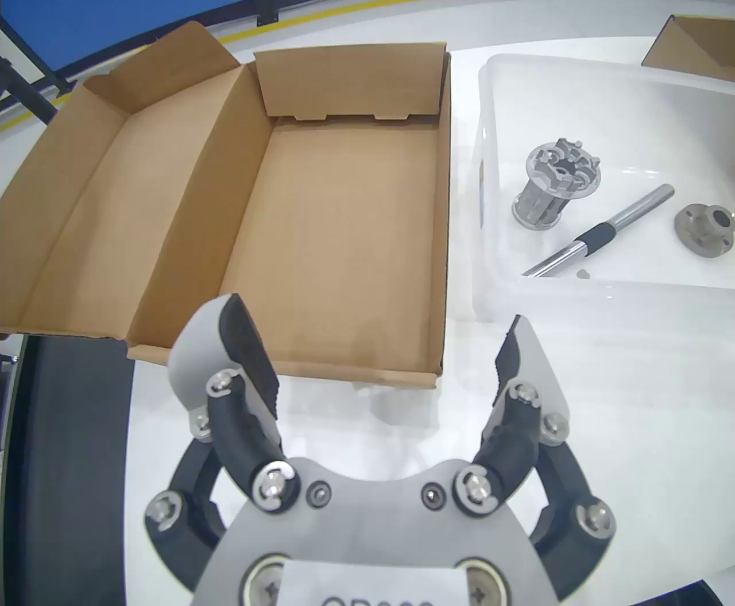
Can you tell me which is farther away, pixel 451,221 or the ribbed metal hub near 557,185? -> Pixel 451,221 sits farther back.
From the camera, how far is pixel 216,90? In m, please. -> About 0.290 metres.
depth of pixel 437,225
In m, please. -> I'd estimate 0.229 metres.
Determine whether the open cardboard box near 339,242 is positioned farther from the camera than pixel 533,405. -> yes
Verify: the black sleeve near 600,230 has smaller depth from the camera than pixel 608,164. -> yes
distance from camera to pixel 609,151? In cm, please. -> I'd say 25.2 centimetres.
